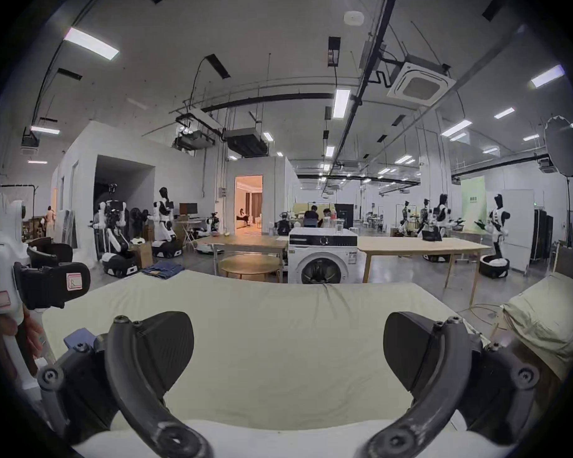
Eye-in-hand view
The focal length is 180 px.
Input: Depth check: is point (338, 271) in front of point (254, 359) from the camera's point of view? (yes/no)
Output: No
Input: Depth check: is point (378, 259) in front of point (358, 172) from the camera's point of view? (yes/no)
Output: Yes
Input: Depth check: is point (200, 282) in front of point (311, 175) from the camera's point of view? (yes/no)
Output: Yes
Input: Let me know the depth of point (325, 353).
Output: 0.49 m
Input: Point (338, 271) from point (200, 282), distance?
Output: 1.10 m
Input: Estimate the real-world distance between point (325, 353) and point (378, 259).
Output: 3.99 m
Input: Between point (311, 175) and point (254, 359), what's the distance?
Output: 8.59 m
